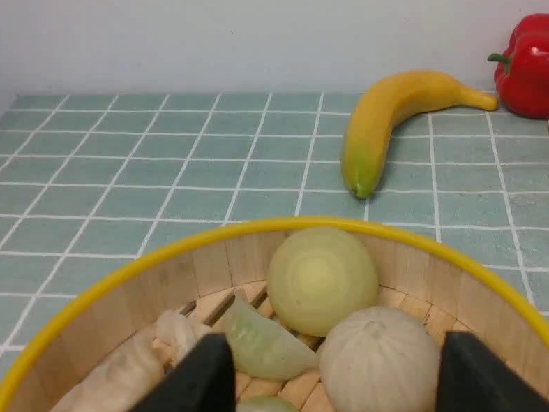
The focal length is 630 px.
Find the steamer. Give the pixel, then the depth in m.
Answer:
(208,269), 0.341 m

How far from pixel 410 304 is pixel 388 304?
0.012m

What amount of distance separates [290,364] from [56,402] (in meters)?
0.103

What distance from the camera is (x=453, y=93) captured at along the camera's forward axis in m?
0.509

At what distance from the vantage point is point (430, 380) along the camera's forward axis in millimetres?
253

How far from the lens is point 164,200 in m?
0.441

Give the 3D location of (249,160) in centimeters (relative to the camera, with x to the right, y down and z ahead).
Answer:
(-1.9, -3.4, 47.5)

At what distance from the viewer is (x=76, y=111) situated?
22.17 inches

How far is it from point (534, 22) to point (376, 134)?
16.8 cm

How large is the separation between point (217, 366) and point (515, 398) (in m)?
0.045

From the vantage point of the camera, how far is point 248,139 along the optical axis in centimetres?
50.2

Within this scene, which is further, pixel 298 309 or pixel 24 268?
pixel 24 268

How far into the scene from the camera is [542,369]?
254mm

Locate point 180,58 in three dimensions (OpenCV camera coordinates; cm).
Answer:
(-8.1, -12.8, 56.0)

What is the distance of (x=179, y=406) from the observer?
88mm

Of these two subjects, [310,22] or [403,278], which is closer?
[403,278]

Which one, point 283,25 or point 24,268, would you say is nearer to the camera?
point 24,268

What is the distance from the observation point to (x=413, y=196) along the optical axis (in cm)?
42.1
